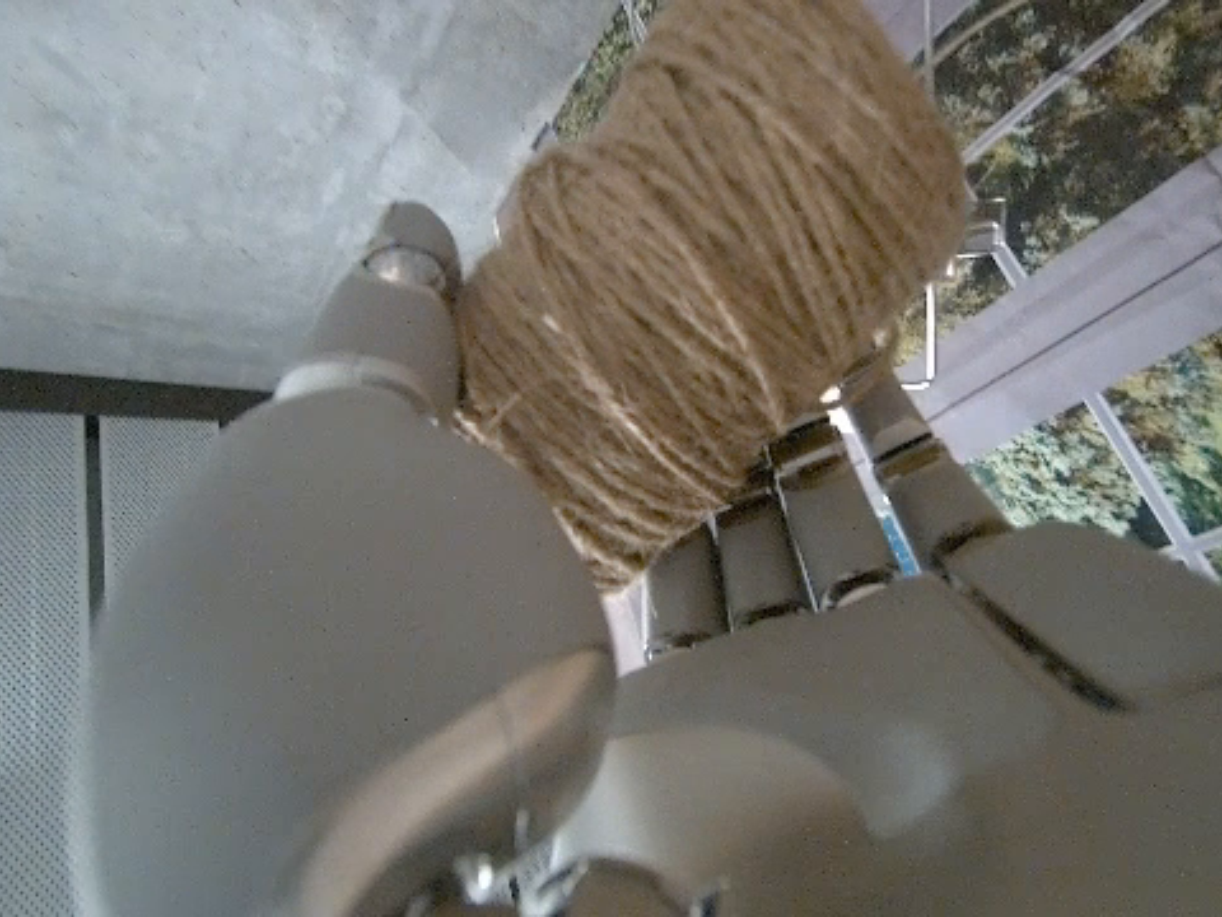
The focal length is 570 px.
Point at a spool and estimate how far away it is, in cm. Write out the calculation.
Location: (719, 243)
Edge pixels: (578, 138), (822, 390)
Size in the image = √((822 − 578)² + (390 − 138)²) = 351 px
Real size ≈ 5.5 cm
Depth = focal length × real size ÷ size in the image = 570 × 5.5 ÷ 351 = 8.9 cm
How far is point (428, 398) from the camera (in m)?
0.078
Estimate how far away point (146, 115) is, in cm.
77.6
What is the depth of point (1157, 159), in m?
0.412
